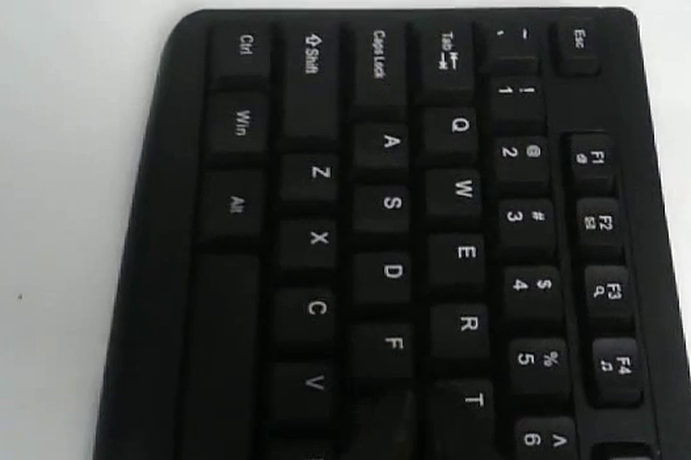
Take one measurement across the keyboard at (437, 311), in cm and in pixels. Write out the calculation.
Actual size ≈ 14.4 cm
Endpoints: (114, 320), (677, 306)
Apparent size = sqrt((677 - 114)^2 + (320 - 306)^2) = 563 px
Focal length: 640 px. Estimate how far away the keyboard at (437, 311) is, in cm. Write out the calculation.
Depth = focal length * actual size / apparent size = 640 * 14.4 / 563 = 16.4 cm
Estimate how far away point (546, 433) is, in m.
0.153
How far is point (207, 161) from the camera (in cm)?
17.5
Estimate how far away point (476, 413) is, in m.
0.155
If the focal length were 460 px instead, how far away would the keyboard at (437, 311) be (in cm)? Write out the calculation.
Depth = focal length * actual size / apparent size = 460 * 14.4 / 563 = 11.8 cm
